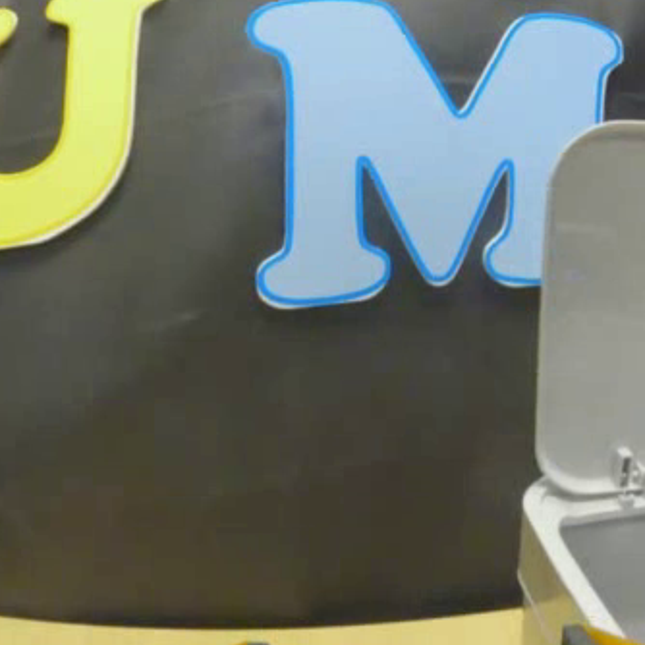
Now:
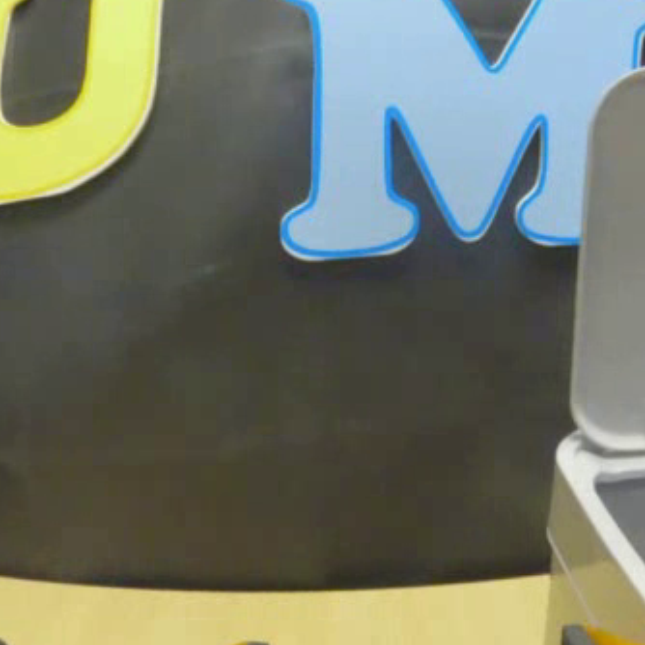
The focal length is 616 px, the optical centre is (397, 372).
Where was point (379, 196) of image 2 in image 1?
[352, 244]
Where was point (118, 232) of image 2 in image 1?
[98, 280]
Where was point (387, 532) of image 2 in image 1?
[367, 568]
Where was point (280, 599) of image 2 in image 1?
[266, 635]
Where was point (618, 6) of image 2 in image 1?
[583, 46]
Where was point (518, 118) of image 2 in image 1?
[485, 164]
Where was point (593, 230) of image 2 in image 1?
[556, 283]
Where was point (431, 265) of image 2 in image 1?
[402, 309]
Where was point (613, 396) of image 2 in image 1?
[577, 442]
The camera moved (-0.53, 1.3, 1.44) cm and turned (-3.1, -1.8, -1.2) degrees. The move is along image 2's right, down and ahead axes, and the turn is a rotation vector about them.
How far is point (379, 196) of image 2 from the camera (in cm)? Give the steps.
Match in image 1: (352, 244)
Lens distortion: too large to triangulate
Depth by eye ≈ 52.7 cm
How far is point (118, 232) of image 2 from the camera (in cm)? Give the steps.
Match in image 1: (98, 280)
Lens distortion: too large to triangulate
Depth by eye ≈ 51.7 cm
